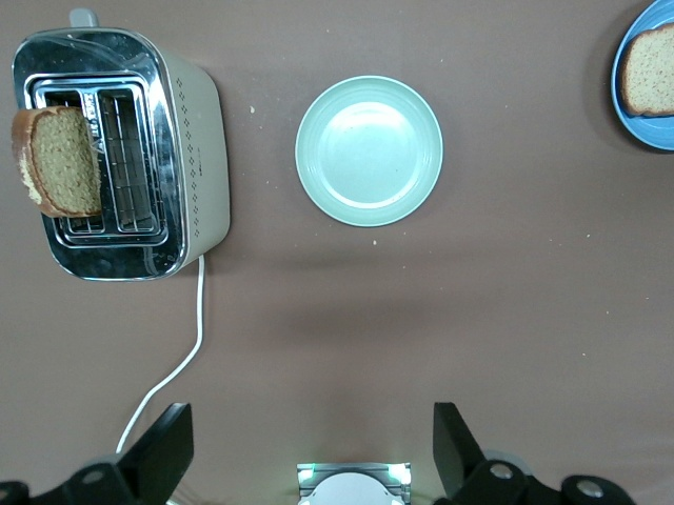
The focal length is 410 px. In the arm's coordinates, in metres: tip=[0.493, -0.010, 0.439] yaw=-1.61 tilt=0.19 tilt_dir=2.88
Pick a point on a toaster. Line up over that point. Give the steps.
Toaster: at (149, 104)
Where the gripper would land: (345, 218)
Offset right in the picture ≈ -0.184 m
Offset up in the picture ≈ 0.143 m
Picture right, in the arm's axes = (cos(yaw), sin(yaw)) = (cos(-1.61), sin(-1.61)) = (-0.039, -0.999)
Picture up, in the arm's axes = (-sin(yaw), cos(yaw)) = (0.999, -0.039)
Move = offset right · picture right + offset up · picture up = -0.184 · (-0.039, -0.999) + 0.143 · (0.999, -0.039) = (0.150, 0.178) m
Goal = tip + move = (0.493, -0.010) + (0.150, 0.178) = (0.643, 0.168) m
Distance to move = √(0.150² + 0.178²) = 0.233 m
Lined up already (within 0.02 m)? 0.233 ≥ 0.02, so no
